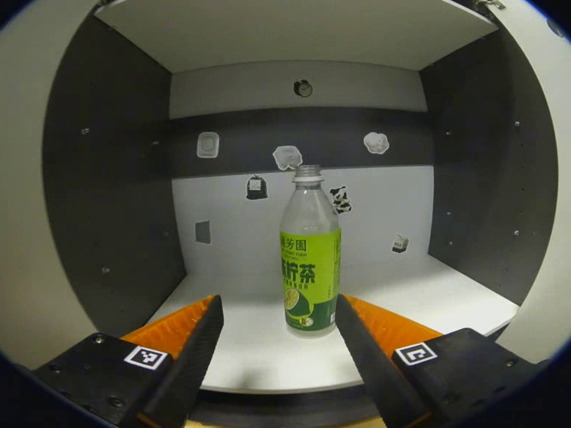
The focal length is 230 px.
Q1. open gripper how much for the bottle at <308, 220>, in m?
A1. 0.057 meters.

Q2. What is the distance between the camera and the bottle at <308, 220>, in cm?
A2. 20.8 centimeters.

